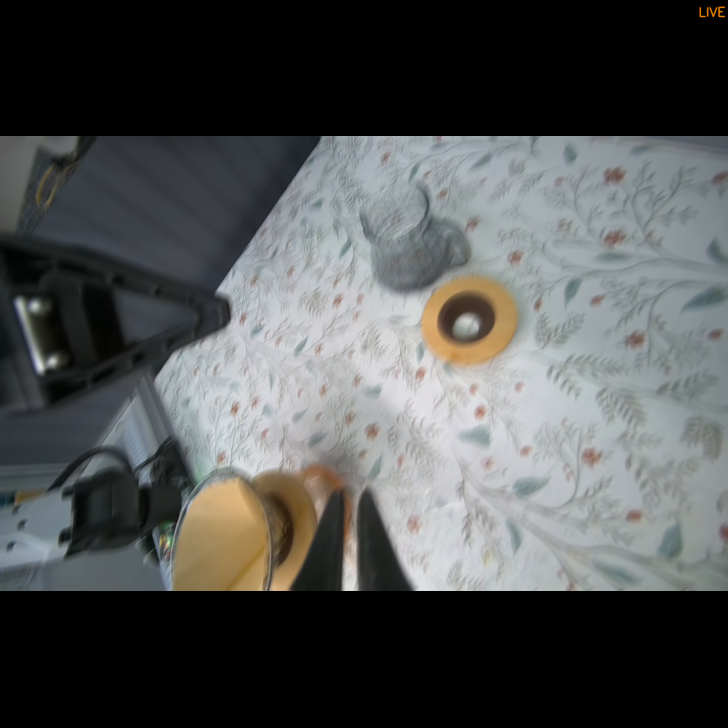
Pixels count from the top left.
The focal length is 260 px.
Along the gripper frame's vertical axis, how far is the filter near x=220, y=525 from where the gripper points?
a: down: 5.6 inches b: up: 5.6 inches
a
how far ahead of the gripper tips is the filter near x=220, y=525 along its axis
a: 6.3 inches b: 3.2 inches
b
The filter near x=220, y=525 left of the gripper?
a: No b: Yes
b
